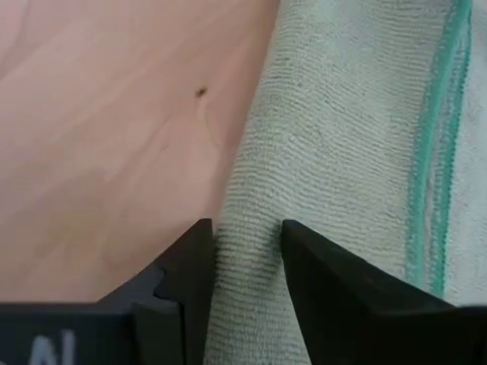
Depth aside, aligning with the darker green hem near (445, 152) needs a move of 3.8 in to the right and 0.7 in up.
The distance between the lens and the darker green hem near (445, 152) is 5.7 in.
